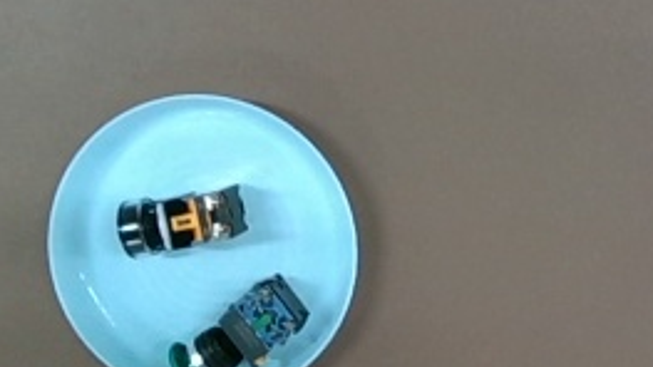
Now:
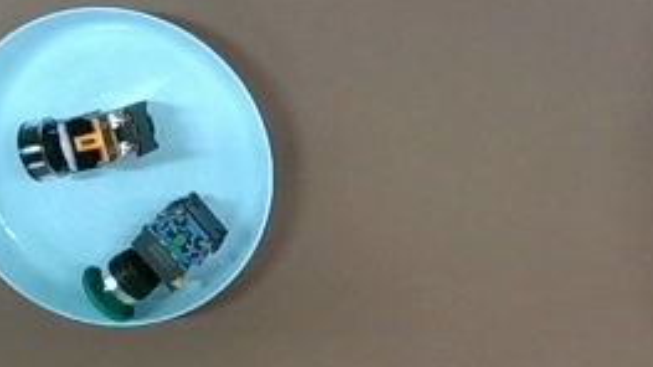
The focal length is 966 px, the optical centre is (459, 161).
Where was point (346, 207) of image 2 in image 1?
[425, 293]
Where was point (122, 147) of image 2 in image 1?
[216, 228]
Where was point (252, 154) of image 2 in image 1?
[336, 239]
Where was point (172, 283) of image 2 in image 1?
[254, 362]
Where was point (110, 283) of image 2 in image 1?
[195, 360]
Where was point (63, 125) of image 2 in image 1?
[161, 205]
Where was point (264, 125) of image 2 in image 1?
[350, 210]
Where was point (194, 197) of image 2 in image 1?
[279, 278]
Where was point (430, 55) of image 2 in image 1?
[512, 149]
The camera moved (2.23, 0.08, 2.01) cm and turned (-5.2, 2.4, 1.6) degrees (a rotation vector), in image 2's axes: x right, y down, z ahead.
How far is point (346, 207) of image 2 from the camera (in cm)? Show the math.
Same point in image 1: (425, 293)
Lens distortion: small
Without the rotation = (425, 293) rotated by (5.2, -2.4, -1.6) degrees = (387, 206)
Disparity in x = 387 - 346 = 41 px
Pixels from centre = 387 - 459 = -72 px
Depth = (focal length × move right - pixels from centre × move ahead) / disparity = (966 × 2.23 - (-72) × 2.01) / 41 = (2154.18 - (-144.72)) / 41 = 2298.9 / 41 = 56.1 cm
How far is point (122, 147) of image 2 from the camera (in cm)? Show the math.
Same point in image 1: (216, 228)
Lens distortion: small
Without the rotation = (216, 228) rotated by (5.2, -2.4, -1.6) degrees = (174, 148)
Disparity in x = 174 - 122 = 52 px
Pixels from centre = 174 - 459 = -285 px
Depth = (focal length × move right - pixels from centre × move ahead) / disparity = (966 × 2.23 - (-285) × 2.01) / 52 = (2154.18 - (-572.85)) / 52 = 2727.03 / 52 = 52.4 cm
